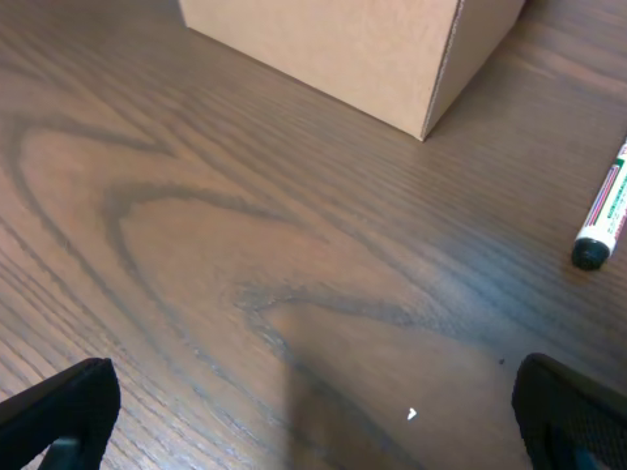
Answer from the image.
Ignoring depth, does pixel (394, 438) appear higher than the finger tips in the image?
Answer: No.
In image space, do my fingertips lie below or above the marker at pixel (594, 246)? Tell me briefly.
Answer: In the photo, the fingertips are below the marker at pixel (594, 246).
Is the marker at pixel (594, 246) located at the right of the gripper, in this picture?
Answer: Yes
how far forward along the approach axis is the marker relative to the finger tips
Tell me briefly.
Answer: Estimated 10.1 cm.
